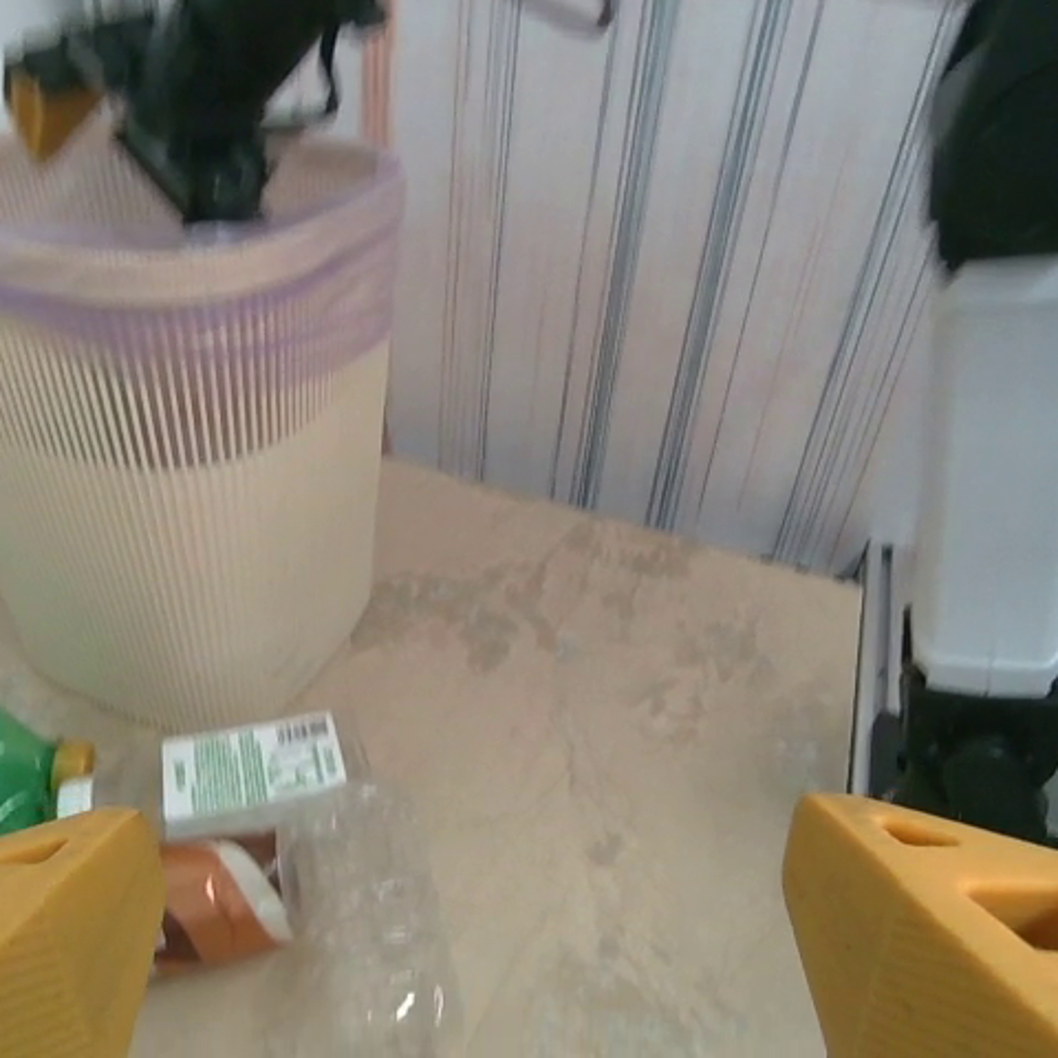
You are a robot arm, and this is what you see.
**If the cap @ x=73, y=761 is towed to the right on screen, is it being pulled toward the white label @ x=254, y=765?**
Yes.

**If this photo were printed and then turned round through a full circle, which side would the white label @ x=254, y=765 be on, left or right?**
Left.

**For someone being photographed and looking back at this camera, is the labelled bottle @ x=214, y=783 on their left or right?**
Right.

